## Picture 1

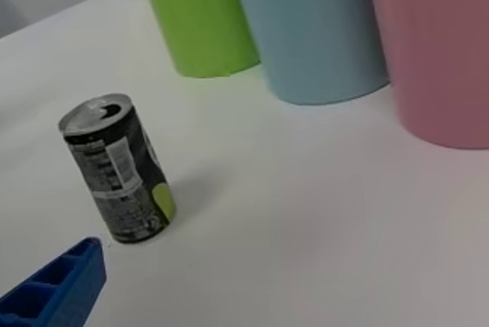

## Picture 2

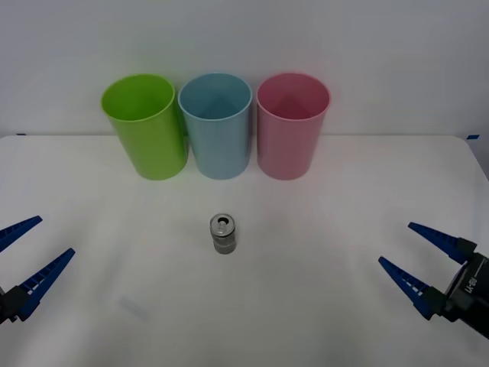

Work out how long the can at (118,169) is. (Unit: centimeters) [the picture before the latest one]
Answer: Approximately 11.3 cm
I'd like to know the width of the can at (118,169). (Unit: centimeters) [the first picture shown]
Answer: Approximately 5.2 cm
